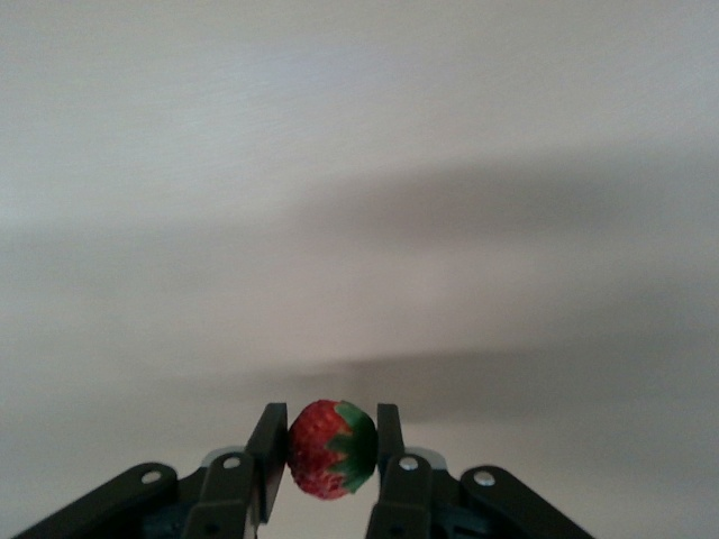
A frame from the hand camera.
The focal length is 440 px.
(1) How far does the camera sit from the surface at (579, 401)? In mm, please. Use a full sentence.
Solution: The surface at (579, 401) sits 189 mm from the camera.
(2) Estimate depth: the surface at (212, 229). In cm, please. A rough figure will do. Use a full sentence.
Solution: The range from the camera to the surface at (212, 229) is 19 cm.
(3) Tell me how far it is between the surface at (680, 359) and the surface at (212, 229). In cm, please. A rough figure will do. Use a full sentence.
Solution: From the surface at (680, 359) to the surface at (212, 229) it is 20 cm.
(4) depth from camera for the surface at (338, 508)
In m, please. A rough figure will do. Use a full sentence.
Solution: Seen from the camera, the surface at (338, 508) lies at a depth of 0.22 m.
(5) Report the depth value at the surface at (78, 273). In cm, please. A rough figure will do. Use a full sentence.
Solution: The surface at (78, 273) has a depth from the camera of 20 cm.
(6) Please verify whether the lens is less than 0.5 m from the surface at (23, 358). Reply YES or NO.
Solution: YES
